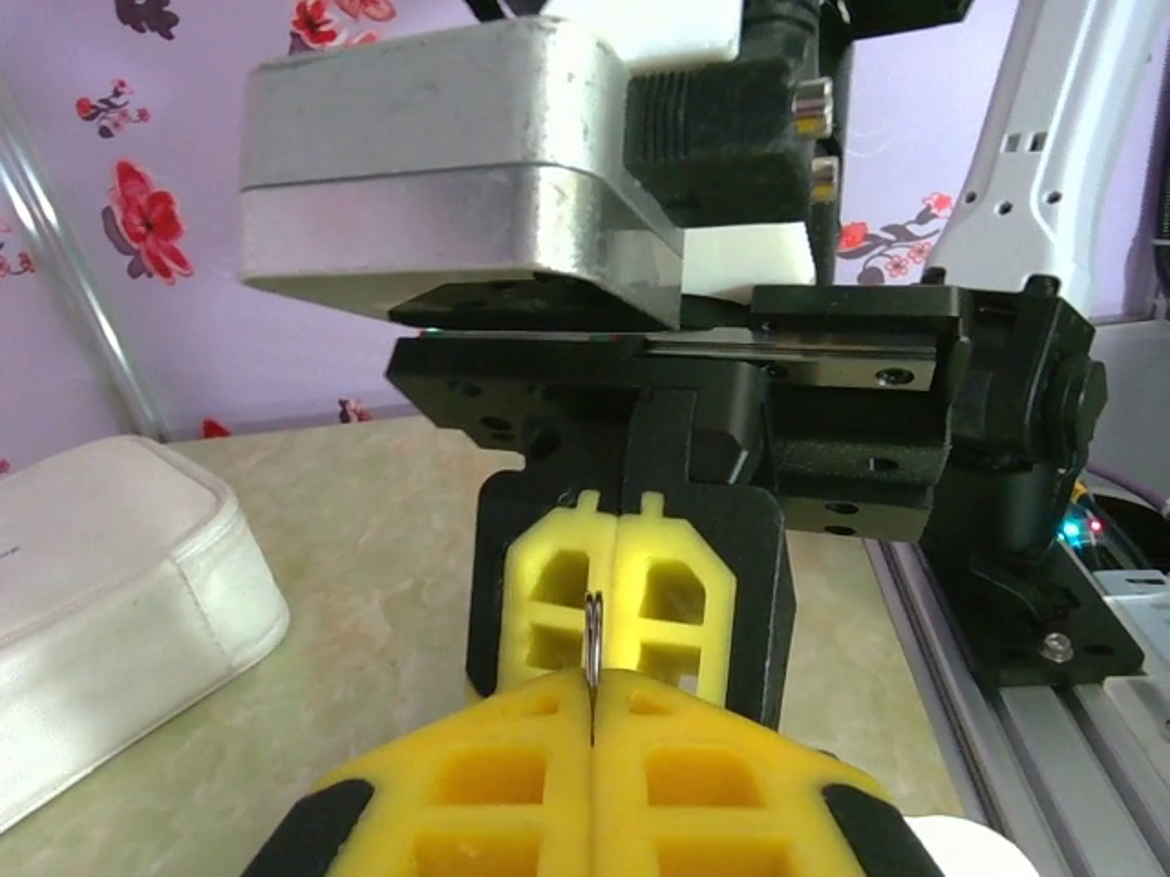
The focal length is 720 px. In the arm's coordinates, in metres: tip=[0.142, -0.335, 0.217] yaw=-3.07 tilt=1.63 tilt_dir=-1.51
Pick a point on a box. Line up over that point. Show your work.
Box: at (110, 605)
Spot straight below the gripper: (593, 662)
Error right in the picture ≈ -0.268 m
Error up in the picture ≈ 0.205 m
Picture right, in the arm's axes = (cos(yaw), sin(yaw)) = (cos(-3.07), sin(-3.07)) = (-0.997, -0.072)
Picture up, in the arm's axes = (-sin(yaw), cos(yaw)) = (0.072, -0.997)
Move = error right · picture right + error up · picture up = -0.268 · (-0.997, -0.072) + 0.205 · (0.072, -0.997) = (0.282, -0.185) m
New position = tip + move = (0.142, -0.335) + (0.282, -0.185) = (0.424, -0.520) m
Distance to move = √(0.282² + (-0.185)²) = 0.337 m
Already lined up (within 0.02 m)? 0.337 ≥ 0.02, so no
